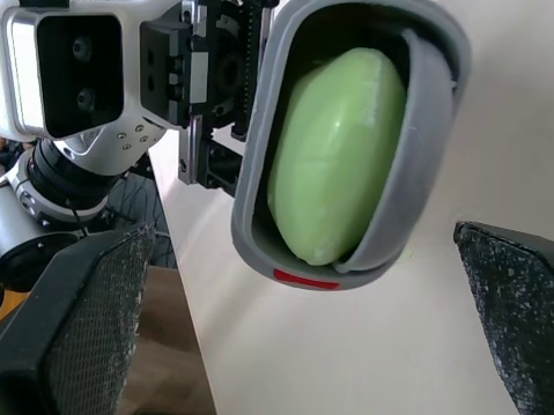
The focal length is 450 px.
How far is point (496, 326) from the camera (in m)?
0.085
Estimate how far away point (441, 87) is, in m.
0.079
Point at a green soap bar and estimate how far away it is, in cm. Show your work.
Location: (341, 130)
Edges: (307, 262), (361, 49)
Span in pixels = sqrt((361 - 307)**2 + (262 - 49)**2) = 220 px
Physical span ~ 4.3 cm
Depth = focal length * physical span / span in pixels = 450 * 4.3 / 220 = 8.8 cm
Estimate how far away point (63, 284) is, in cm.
6.6
